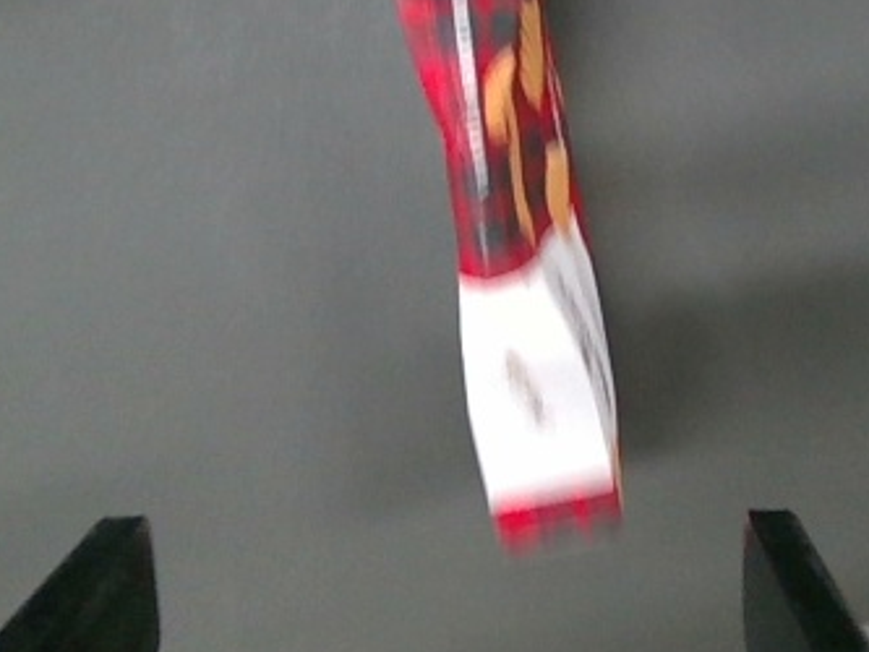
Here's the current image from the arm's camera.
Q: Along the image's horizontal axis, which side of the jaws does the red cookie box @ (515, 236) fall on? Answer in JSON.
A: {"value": "right"}
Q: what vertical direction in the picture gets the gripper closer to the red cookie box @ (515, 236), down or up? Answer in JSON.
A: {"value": "up"}
